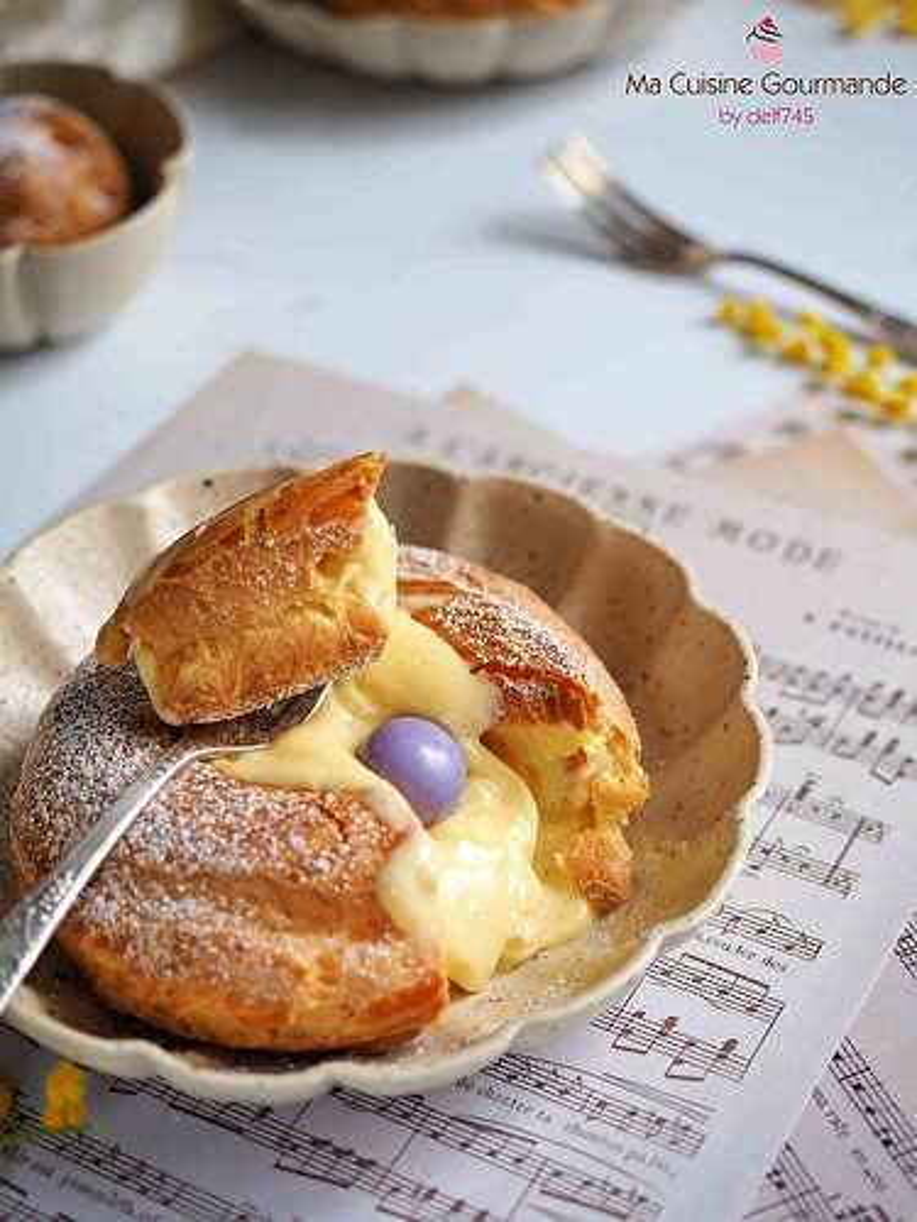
How wide is the baked zeppole pastry near (x=346, y=795), for grasping purposes? Reply in plain English. Somewhere near 10.2 cm.
How far off is the baked zeppole pastry near (x=346, y=795) from whoever took this picture? Reply in plain English. It's about 43.6 cm away.
Give me the longest visible dimension of the purple candy egg. Reply in plain English. Estimated 1.8 cm.
The purple candy egg — depth? Reply in plain English. Its depth is about 44.4 cm.
